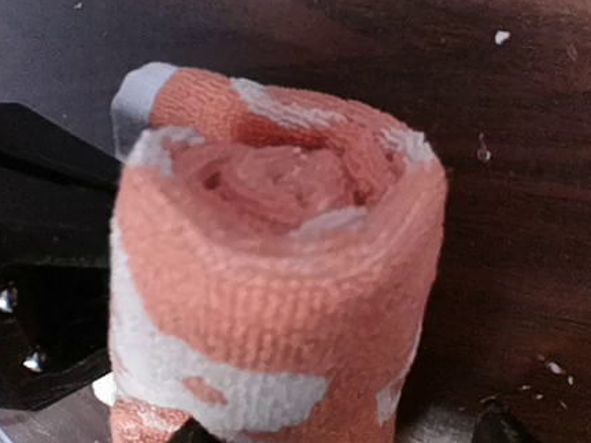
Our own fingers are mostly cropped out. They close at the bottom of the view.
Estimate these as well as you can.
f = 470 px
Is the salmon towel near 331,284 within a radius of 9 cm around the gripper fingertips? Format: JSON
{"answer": true}
